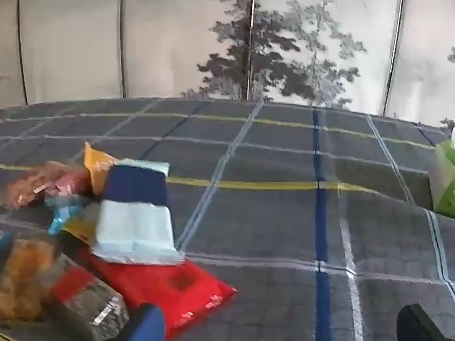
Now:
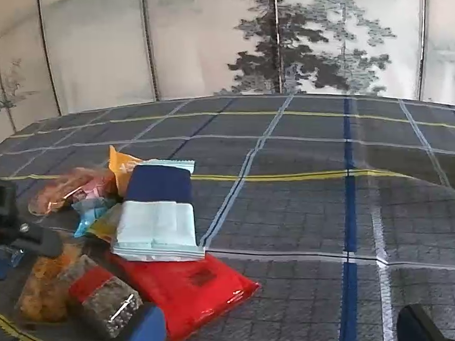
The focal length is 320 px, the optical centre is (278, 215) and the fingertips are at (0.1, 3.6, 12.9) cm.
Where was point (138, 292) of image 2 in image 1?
[121, 294]
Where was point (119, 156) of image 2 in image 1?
[94, 153]
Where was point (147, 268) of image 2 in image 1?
[127, 270]
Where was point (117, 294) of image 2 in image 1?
[100, 295]
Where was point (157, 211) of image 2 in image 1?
[137, 213]
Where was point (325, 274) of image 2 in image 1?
[298, 281]
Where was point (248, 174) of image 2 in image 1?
[220, 180]
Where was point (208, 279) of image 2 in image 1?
[188, 284]
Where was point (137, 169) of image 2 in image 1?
[113, 169]
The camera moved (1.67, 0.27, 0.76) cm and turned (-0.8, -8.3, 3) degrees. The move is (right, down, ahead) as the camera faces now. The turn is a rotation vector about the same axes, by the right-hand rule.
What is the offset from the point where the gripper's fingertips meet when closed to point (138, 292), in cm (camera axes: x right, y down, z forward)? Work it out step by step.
Same point in image 1: (121, 294)
Lens distortion: too large to triangulate
Estimated depth ≈ 18.4 cm
Right of the camera ≈ -8.8 cm
Down from the camera ≈ 4.8 cm
Offset = (right, down, depth) − fingertips = (-8.8, 4.8, 18.4) − (0.1, 3.6, 12.9) = (-8.9, 1.2, 5.5) cm
Would closing now pinch that exact spot? no
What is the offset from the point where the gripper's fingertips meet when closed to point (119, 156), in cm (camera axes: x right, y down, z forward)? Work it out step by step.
Same point in image 1: (94, 153)
Lens distortion: too large to triangulate
Estimated depth ≈ 28.8 cm
Right of the camera ≈ -16.0 cm
Down from the camera ≈ -6.0 cm
Offset = (right, down, depth) − fingertips = (-16.0, -6.0, 28.8) − (0.1, 3.6, 12.9) = (-16.1, -9.6, 15.9) cm
Would closing now pinch that exact spot? no
